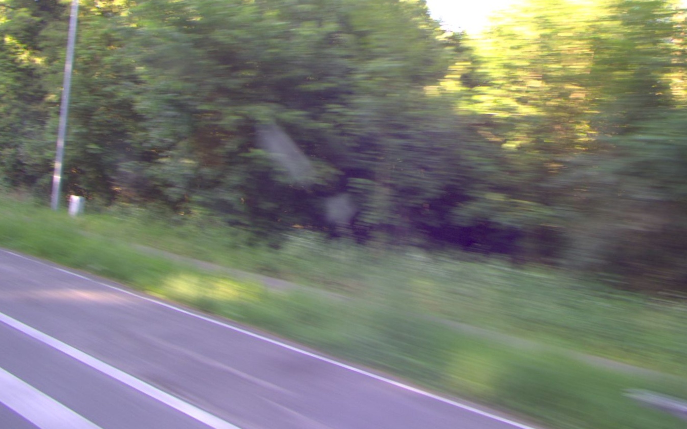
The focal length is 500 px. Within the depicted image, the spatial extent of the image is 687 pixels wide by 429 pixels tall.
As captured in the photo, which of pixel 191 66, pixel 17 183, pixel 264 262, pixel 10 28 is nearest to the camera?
pixel 264 262

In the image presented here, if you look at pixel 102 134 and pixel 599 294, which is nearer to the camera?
pixel 599 294

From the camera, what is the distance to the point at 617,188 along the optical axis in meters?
8.54

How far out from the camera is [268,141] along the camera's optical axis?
44.1 ft

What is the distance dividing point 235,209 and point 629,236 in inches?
430

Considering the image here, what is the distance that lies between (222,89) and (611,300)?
10015 millimetres

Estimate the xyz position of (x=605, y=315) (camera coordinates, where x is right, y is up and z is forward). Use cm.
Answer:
(427, -158, 780)

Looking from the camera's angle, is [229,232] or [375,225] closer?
[375,225]

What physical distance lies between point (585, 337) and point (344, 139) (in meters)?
7.57

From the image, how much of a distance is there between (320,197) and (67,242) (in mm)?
6549

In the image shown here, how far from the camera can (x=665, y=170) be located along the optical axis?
26.0ft

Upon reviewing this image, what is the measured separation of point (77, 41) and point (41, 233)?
14.2m

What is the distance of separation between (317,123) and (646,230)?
7.84 m

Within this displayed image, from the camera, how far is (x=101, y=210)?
19.7 meters

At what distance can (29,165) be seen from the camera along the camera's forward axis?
22.2m

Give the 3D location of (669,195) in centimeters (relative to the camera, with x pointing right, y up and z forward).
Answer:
(563, 33, 816)

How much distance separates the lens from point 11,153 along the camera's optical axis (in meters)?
22.1

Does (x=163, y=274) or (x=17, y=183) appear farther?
(x=17, y=183)

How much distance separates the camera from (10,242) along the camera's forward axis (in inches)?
420

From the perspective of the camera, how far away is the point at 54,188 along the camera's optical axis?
891 inches

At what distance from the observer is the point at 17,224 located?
36.7 feet

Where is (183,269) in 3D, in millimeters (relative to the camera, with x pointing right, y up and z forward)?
(-2867, -967, 9531)

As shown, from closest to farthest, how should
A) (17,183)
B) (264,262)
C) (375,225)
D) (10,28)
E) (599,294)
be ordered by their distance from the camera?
(599,294) → (264,262) → (375,225) → (10,28) → (17,183)
